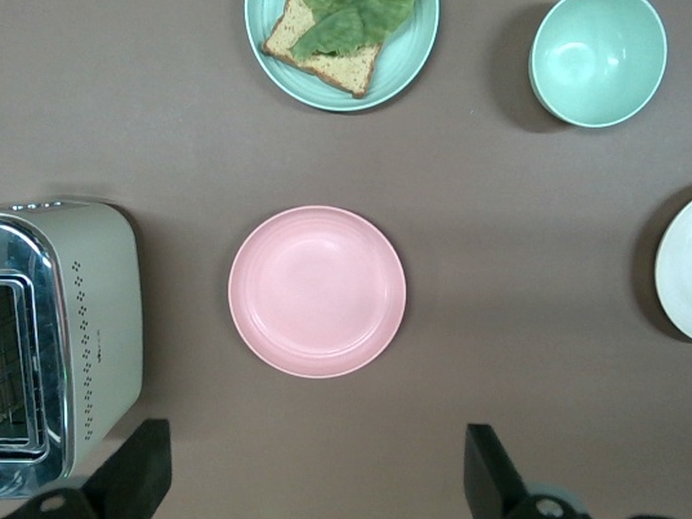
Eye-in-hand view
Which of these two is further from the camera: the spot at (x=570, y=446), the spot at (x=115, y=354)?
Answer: The spot at (x=570, y=446)
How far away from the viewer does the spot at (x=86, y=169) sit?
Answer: 55.8 centimetres
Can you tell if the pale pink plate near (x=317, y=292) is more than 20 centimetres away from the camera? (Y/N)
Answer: Y
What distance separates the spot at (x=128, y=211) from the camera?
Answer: 56.6 centimetres
